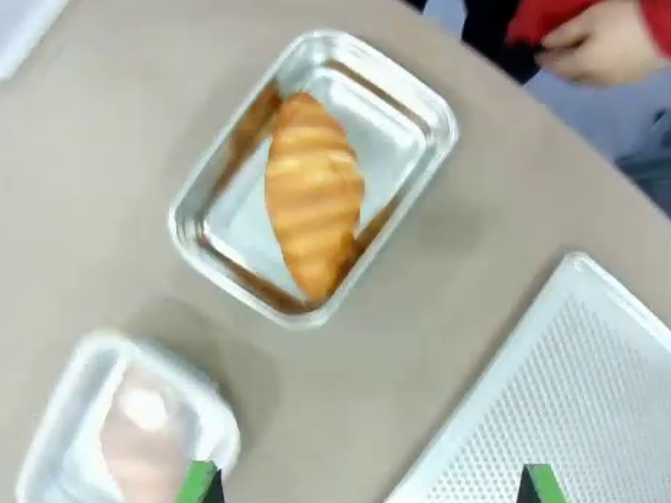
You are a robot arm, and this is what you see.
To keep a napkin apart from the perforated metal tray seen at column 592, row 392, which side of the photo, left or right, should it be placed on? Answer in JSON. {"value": "left"}
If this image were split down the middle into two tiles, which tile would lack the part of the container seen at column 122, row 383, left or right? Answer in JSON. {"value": "right"}
